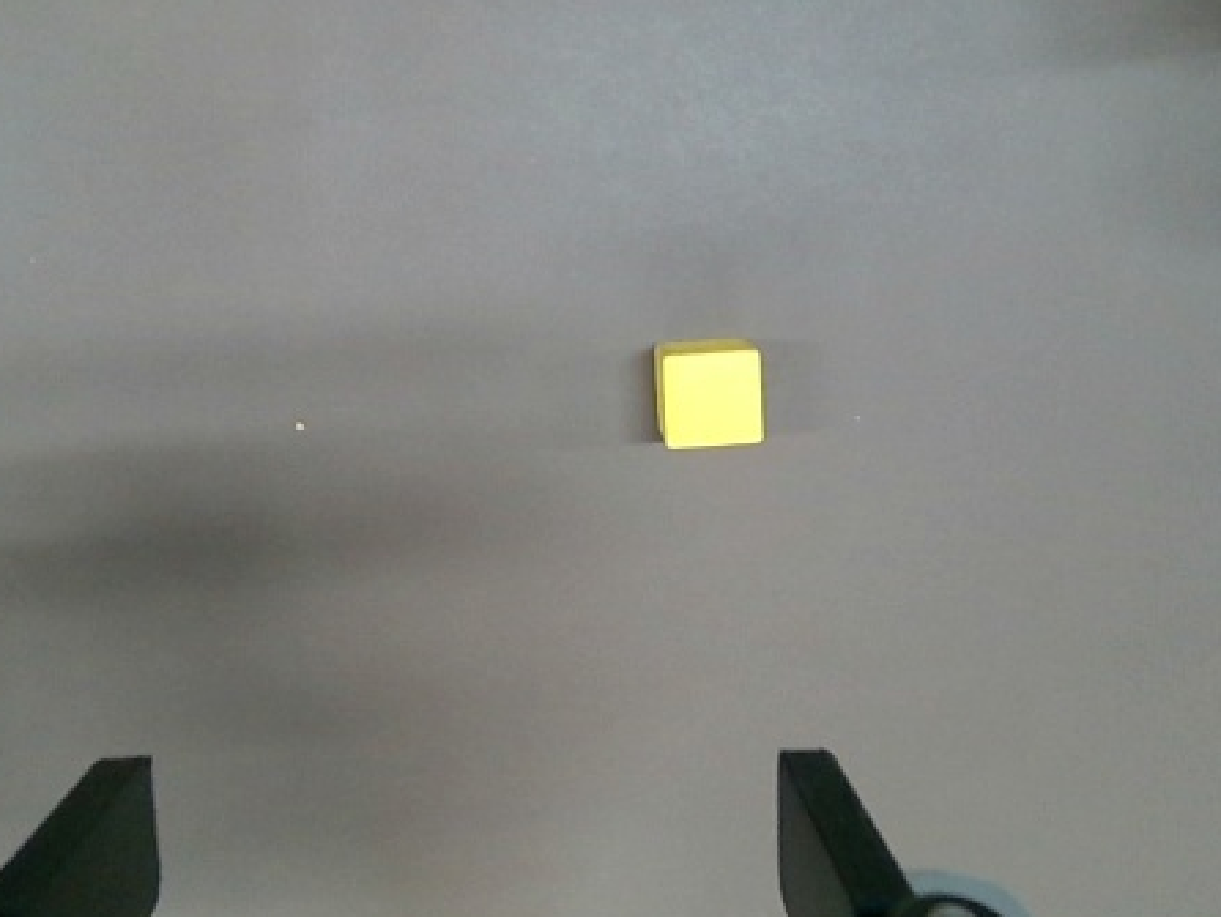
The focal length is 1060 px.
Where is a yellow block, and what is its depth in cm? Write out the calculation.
Location: (704, 381)
Edge pixels: (705, 340), (712, 444)
Apparent size = sqrt((712 - 705)^2 + (444 - 340)^2) = 104 px
Actual size: about 5.4 cm
Distance from the camera = focal length * actual size / apparent size = 1060 * 5.4 / 104 = 55.0 cm
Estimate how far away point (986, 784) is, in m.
0.629
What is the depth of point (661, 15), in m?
0.554
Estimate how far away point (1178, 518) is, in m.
0.597
